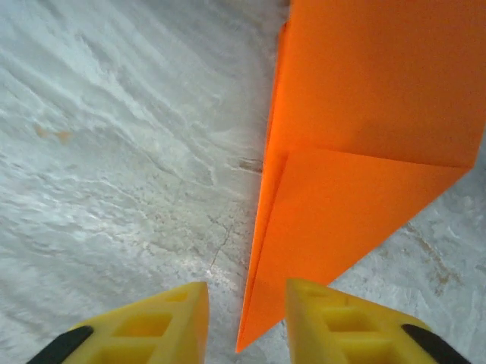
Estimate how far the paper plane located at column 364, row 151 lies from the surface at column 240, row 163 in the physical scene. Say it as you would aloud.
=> Fifty millimetres
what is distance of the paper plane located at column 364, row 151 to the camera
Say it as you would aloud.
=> One hundred eighteen millimetres
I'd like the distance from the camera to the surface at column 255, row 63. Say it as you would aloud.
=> One hundred ten millimetres
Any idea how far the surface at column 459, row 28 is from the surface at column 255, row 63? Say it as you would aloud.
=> Eighty-one millimetres
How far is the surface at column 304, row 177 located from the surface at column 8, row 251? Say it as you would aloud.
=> One hundred seventeen millimetres
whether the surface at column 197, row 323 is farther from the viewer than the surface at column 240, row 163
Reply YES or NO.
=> NO
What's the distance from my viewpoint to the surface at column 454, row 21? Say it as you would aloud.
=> One hundred twelve millimetres
